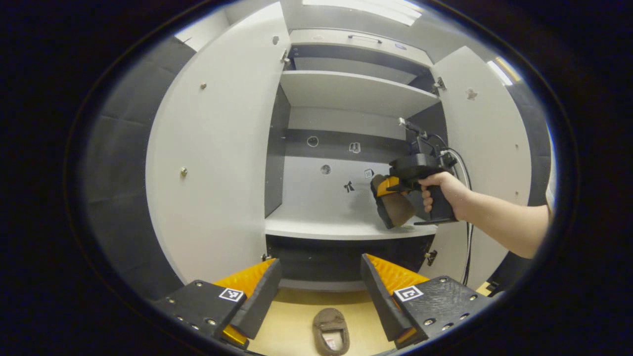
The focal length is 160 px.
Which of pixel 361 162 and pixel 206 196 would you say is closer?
pixel 206 196

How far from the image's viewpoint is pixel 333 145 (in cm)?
55.7

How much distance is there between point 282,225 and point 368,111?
21.54 inches

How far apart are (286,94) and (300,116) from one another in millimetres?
117

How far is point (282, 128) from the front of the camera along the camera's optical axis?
48.6 cm

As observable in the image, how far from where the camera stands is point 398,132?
55.7cm

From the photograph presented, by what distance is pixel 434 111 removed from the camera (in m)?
0.356

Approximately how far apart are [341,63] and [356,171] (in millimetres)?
483

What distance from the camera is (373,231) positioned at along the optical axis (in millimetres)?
359

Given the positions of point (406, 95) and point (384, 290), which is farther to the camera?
point (406, 95)

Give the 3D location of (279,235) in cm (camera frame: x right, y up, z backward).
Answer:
(-8.5, -14.5, -33.8)

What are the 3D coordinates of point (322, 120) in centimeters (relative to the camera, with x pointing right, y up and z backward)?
(2.1, 25.1, -54.8)

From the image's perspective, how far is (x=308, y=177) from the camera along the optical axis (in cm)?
57.0

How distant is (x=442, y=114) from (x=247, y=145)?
20.52 inches

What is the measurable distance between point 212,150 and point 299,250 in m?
0.556

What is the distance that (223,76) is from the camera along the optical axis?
0.404ft

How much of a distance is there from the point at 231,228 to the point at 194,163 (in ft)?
0.415

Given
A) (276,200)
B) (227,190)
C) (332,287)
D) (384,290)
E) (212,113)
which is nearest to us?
(384,290)

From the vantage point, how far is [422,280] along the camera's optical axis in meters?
0.072

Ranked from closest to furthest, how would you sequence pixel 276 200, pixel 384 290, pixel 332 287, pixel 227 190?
pixel 384 290
pixel 227 190
pixel 332 287
pixel 276 200

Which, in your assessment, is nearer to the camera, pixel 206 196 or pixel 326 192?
pixel 206 196

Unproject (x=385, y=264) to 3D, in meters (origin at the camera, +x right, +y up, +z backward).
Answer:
(0.060, -0.084, -0.109)

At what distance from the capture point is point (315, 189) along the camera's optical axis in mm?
576
